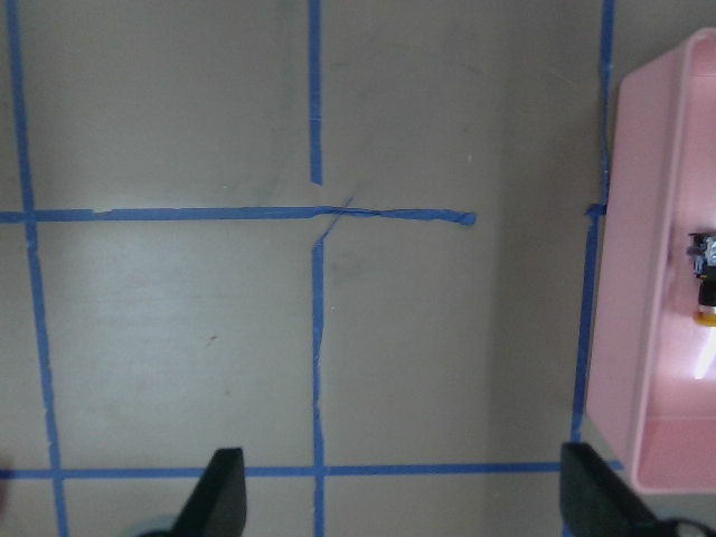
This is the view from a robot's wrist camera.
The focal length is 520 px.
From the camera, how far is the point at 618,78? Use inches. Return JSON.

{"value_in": 16.8}

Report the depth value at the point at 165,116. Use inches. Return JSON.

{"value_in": 16.8}

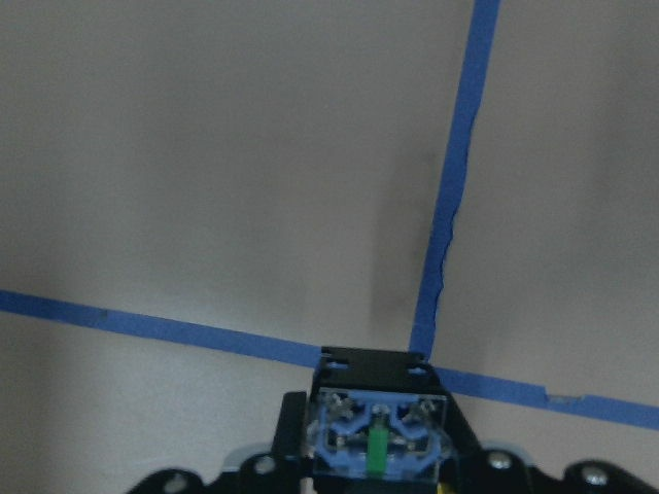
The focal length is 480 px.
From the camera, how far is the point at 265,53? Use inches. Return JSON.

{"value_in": 7.7}

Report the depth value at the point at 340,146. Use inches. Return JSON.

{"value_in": 7.8}

